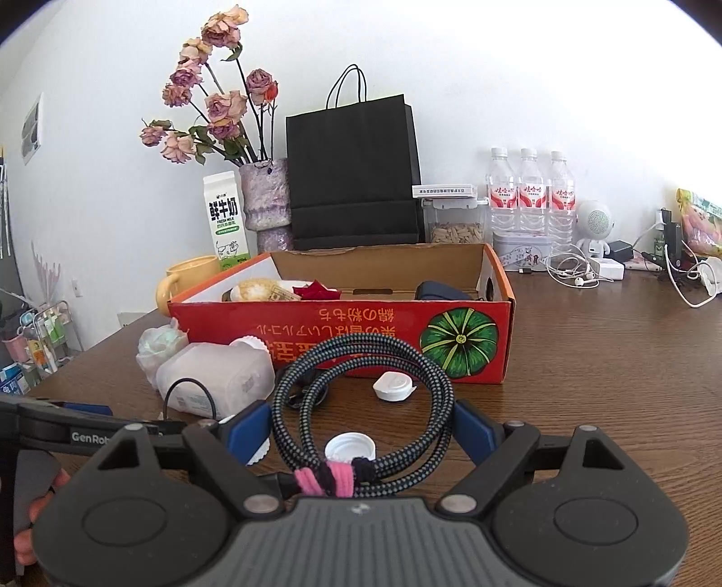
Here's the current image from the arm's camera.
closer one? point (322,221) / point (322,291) point (322,291)
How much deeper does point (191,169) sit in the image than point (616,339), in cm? About 49.7 centimetres.
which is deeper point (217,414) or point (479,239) Probably point (479,239).
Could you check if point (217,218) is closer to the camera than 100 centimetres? yes
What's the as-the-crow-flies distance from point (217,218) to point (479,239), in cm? Around 51.5 centimetres, point to point.
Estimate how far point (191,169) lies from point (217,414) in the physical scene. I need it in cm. Roughly 84.0 centimetres.
